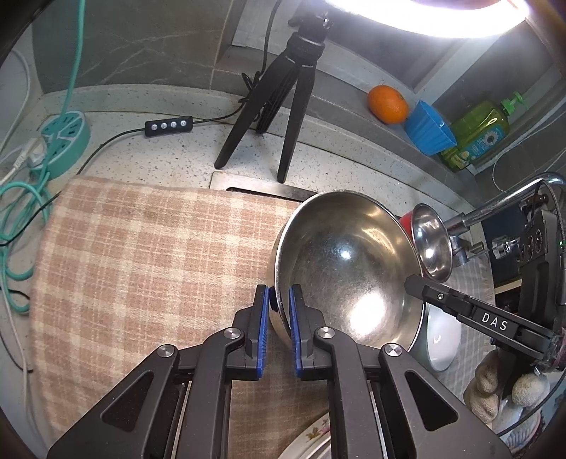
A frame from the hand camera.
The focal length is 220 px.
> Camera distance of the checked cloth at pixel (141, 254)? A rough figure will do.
165 millimeters
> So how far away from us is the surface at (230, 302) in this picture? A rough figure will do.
179 millimeters
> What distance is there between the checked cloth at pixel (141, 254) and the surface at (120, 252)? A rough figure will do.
21 millimeters
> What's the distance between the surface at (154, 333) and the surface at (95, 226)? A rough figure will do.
116 millimeters
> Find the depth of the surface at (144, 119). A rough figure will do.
247 millimeters
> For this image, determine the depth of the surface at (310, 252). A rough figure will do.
167 millimeters
